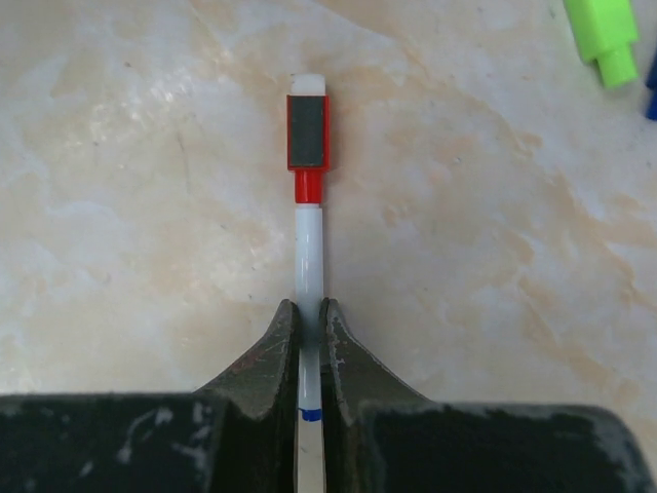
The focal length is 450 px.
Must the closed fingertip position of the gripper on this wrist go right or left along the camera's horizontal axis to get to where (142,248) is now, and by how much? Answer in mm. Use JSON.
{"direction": "left", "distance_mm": 59}

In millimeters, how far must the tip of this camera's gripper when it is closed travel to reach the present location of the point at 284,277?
15

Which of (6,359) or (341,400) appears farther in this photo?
(6,359)

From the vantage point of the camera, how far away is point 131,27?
0.147 metres

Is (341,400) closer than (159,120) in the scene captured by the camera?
Yes

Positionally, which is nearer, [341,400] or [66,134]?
[341,400]

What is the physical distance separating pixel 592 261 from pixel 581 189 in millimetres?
25

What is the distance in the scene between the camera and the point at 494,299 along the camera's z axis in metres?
0.152

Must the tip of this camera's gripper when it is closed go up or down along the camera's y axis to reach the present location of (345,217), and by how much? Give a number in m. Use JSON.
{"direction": "up", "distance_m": 0.031}

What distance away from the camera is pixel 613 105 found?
5.83 inches

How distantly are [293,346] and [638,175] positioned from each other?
0.131m

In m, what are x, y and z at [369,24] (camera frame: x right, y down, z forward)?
(0.013, -0.074, 0.147)

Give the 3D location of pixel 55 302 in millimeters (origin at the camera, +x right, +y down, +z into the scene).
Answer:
(-95, 20, 153)

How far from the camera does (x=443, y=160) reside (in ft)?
0.491

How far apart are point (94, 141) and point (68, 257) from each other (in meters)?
0.041

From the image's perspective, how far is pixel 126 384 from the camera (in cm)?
15.5

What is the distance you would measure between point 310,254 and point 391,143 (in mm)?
46

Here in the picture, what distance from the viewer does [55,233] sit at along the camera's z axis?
0.498 ft

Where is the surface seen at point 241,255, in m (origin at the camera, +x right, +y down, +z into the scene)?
(-0.030, 0.003, 0.152)

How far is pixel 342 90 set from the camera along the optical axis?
0.148 m

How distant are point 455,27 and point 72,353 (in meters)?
0.173

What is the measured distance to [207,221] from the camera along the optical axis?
0.151m

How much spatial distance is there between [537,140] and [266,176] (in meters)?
0.092

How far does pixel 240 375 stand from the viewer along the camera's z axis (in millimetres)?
84

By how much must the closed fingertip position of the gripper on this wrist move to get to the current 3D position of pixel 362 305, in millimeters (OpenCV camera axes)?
(17, -1, 4)
